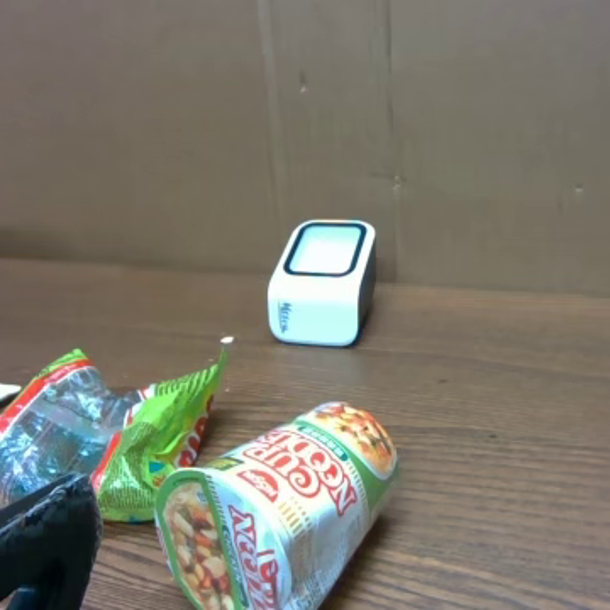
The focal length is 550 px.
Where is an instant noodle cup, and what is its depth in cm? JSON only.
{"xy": [266, 515], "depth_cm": 23.1}
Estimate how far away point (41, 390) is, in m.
0.372
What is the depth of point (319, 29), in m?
0.574
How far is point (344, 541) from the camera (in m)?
0.263
